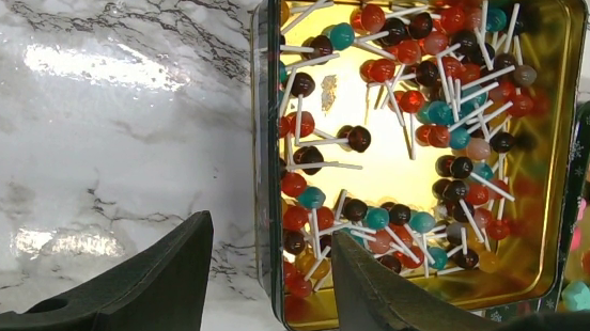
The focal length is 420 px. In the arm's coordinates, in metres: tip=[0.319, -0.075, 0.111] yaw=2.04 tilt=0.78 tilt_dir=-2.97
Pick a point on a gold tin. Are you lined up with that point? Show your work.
Gold tin: at (553, 48)
Spot straight below the gripper: (228, 199)
Error right in the picture ~ 0.180 m
Error up in the picture ~ 0.086 m
Picture right, in the arm's axes = (cos(yaw), sin(yaw)) = (cos(2.04), sin(2.04)) = (-0.452, 0.892)
Picture up, in the arm's axes = (-sin(yaw), cos(yaw)) = (-0.892, -0.452)
Move = error right * picture right + error up * picture up = 0.180 * (-0.452, 0.892) + 0.086 * (-0.892, -0.452) = (-0.158, 0.122) m
Goal = tip + move = (0.319, -0.075) + (-0.158, 0.122) = (0.161, 0.047) m
Distance to move = sqrt((-0.158)**2 + 0.122**2) = 0.200 m
Lined up (within 0.02 m)? 0.200 >= 0.02, so no
